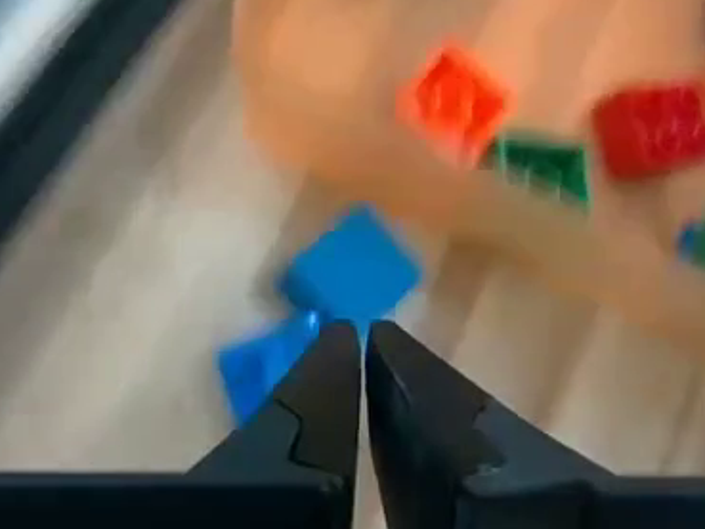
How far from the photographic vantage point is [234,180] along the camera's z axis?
19.4 centimetres

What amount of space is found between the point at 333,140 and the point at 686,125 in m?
0.133

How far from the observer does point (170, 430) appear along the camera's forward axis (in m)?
0.178

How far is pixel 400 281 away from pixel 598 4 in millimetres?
152

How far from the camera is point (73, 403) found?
0.562ft

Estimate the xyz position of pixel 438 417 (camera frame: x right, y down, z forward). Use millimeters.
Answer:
(10, 17, 72)

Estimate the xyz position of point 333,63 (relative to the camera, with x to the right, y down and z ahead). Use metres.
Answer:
(-0.007, -0.068, 0.209)

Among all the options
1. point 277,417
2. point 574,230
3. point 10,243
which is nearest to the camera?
point 277,417

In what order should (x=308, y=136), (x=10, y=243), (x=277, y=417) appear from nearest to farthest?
1. (x=277, y=417)
2. (x=10, y=243)
3. (x=308, y=136)

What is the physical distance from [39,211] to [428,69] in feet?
0.435

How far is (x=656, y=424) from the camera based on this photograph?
0.730ft

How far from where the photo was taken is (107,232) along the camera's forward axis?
0.181 m

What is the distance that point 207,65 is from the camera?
0.645ft

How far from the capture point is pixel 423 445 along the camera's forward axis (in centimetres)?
7.1

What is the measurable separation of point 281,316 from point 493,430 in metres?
0.129

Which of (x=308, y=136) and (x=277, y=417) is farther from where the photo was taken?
(x=308, y=136)

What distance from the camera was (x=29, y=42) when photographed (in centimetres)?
16.9

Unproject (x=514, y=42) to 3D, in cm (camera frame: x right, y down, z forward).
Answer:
(6.0, -8.2, 23.1)

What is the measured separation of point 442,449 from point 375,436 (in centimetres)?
3.0

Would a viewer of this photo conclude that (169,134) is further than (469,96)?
No

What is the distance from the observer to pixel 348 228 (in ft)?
0.571

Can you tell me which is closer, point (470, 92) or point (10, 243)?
point (10, 243)

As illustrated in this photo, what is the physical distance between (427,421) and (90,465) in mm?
135
